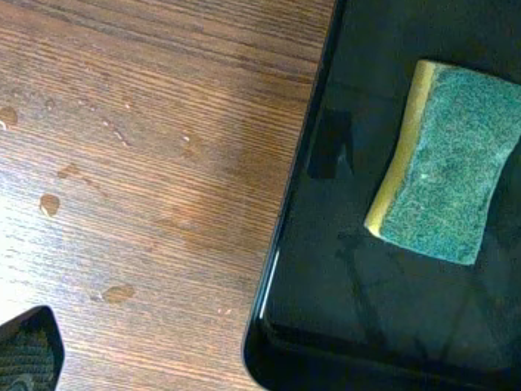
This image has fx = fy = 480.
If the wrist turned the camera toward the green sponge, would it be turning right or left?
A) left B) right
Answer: B
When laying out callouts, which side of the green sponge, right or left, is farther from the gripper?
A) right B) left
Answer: A
